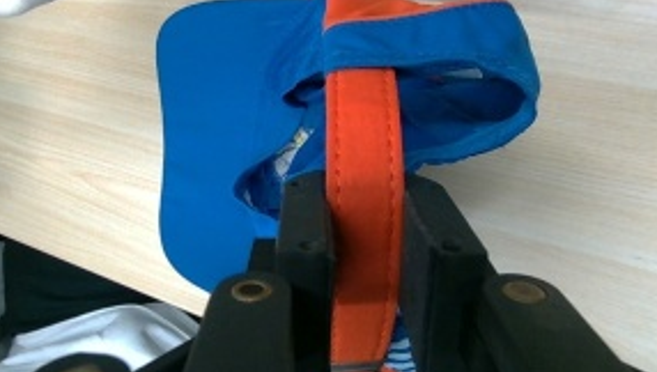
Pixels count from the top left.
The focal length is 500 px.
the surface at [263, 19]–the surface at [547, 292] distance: 0.253 m
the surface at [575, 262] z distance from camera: 0.248 m
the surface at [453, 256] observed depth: 0.075 m
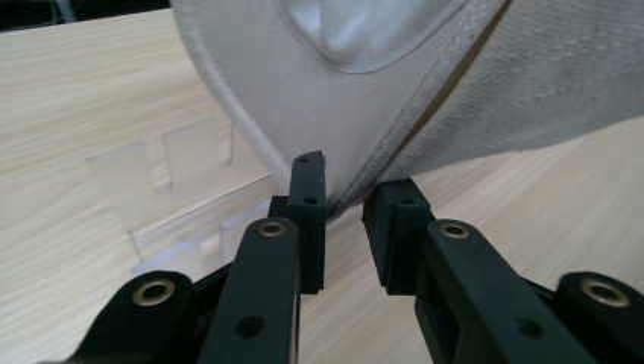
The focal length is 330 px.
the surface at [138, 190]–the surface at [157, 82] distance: 0.161 m
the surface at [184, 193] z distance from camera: 0.206 m
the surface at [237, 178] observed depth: 0.228 m
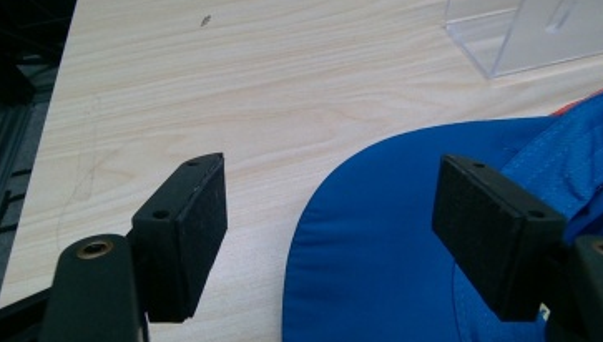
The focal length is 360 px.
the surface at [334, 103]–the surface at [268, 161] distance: 0.059 m
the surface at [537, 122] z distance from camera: 0.147 m
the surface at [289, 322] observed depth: 0.142 m
